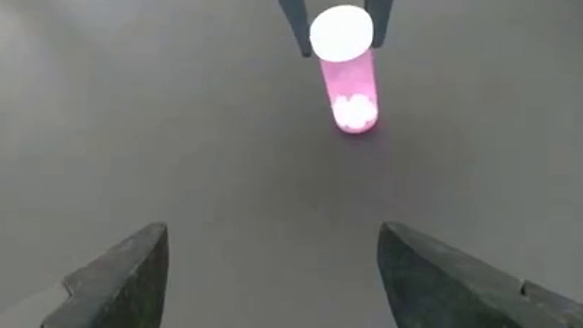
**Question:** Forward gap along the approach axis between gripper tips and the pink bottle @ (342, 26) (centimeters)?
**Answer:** 11.2

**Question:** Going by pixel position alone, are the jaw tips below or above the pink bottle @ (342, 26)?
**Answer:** below

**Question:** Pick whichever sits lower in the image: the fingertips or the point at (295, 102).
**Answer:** the fingertips

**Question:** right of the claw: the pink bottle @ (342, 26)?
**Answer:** yes

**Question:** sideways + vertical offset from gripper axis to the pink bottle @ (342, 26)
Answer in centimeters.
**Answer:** 3.9 right, then 3.9 up

